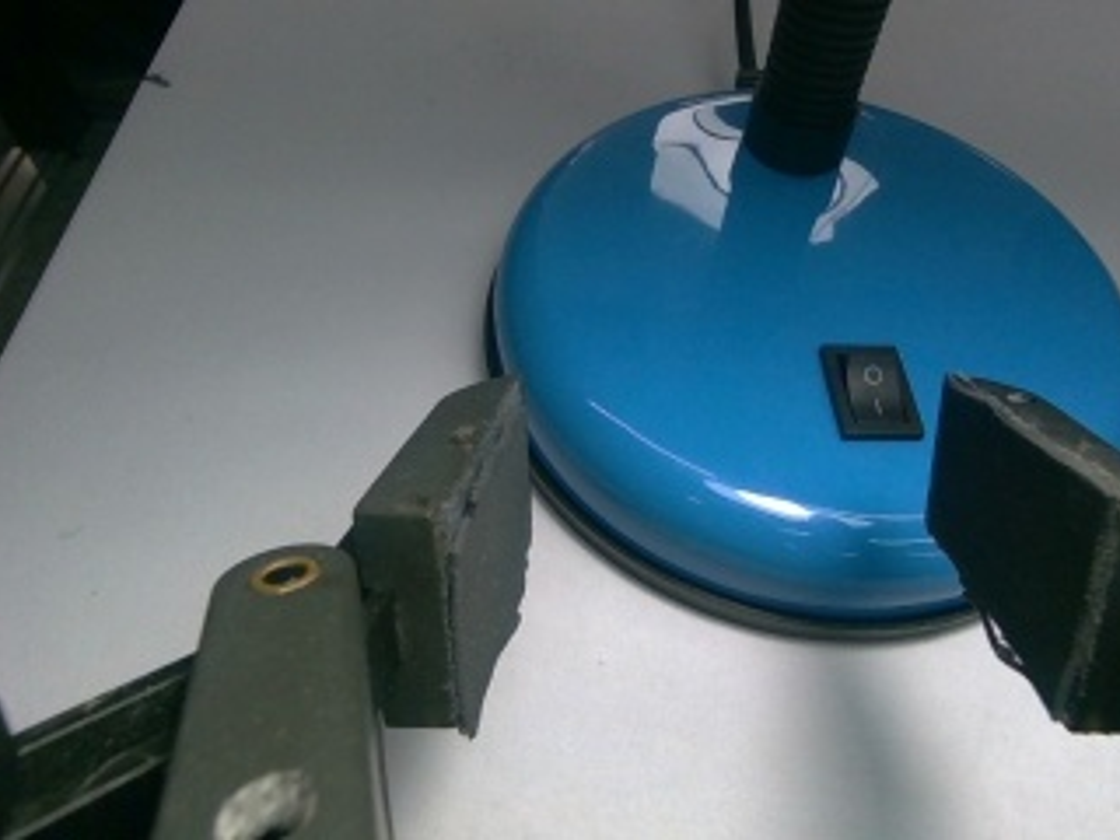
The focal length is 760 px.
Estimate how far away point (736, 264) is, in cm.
15.5
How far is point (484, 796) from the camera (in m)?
0.116
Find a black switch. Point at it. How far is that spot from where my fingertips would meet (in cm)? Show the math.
Where the fingertips would meet: at (722, 433), depth ~ 11.2 cm
Black switch: at (873, 404), depth ~ 13.5 cm
Forward = object depth - fingertip depth = 13.5 - 11.2 = 2.3 cm
Right of the fingertips ~ 2.9 cm
Down from the fingertips ~ -0.5 cm
Total distance = sqrt(forward**2 + right**2 + down**2) = sqrt(2.3**2 + 2.9**2 + (-0.5)**2) = 3.7 cm
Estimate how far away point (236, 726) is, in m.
0.050
